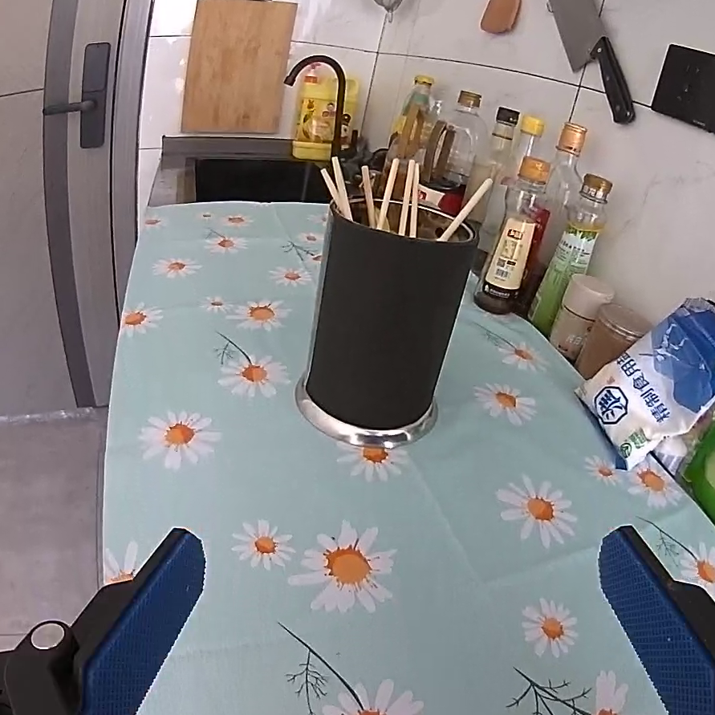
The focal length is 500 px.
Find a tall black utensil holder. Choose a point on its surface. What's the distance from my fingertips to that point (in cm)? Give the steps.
Where the fingertips would meet: at (405, 525), depth ~ 13.1 cm
Tall black utensil holder: at (392, 294), depth ~ 31.6 cm
Forward = object depth - fingertip depth = 31.6 - 13.1 = 18.5 cm
Right of the fingertips ~ -0.9 cm
Down from the fingertips ~ -10.0 cm
Straight-line distance = sqrt(forward**2 + right**2 + down**2) = sqrt(18.5**2 + (-0.9)**2 + (-10.0)**2) = 21.0 cm
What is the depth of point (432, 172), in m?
0.720
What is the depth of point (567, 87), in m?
0.564
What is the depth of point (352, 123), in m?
1.164
